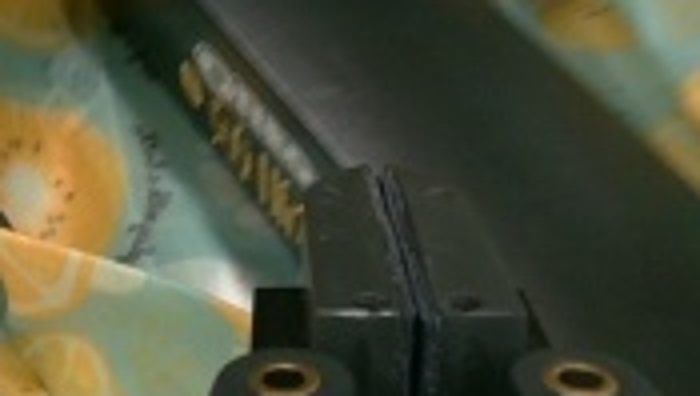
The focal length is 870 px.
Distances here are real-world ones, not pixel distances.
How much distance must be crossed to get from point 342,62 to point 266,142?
2.3cm

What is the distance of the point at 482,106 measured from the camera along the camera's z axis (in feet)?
0.517

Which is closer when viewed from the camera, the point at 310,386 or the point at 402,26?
the point at 310,386

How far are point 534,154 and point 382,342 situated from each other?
8.5 centimetres

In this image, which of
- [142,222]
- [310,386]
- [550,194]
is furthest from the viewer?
[142,222]

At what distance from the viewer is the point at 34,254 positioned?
0.493 ft

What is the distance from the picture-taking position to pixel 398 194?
0.099 meters

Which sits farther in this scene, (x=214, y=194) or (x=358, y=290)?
(x=214, y=194)

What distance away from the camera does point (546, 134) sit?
0.156 meters

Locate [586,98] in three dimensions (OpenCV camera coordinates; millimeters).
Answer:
(43, -18, 160)

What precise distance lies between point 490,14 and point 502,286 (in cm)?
9.9

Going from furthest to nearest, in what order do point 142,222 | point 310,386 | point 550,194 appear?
1. point 142,222
2. point 550,194
3. point 310,386

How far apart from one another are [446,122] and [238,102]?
0.044m

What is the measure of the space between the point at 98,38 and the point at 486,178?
0.380 feet

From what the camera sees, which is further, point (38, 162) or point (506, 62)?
point (38, 162)

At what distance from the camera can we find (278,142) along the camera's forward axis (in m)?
0.167

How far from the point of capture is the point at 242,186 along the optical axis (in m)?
0.193

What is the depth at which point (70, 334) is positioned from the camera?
6.23 inches

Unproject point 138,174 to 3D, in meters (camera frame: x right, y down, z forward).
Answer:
(-0.049, -0.006, 0.199)

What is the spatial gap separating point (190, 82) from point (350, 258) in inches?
4.48

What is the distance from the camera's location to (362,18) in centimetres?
16.6

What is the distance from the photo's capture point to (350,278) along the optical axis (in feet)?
0.268

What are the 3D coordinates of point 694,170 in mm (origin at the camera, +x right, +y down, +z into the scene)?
(69, -6, 180)
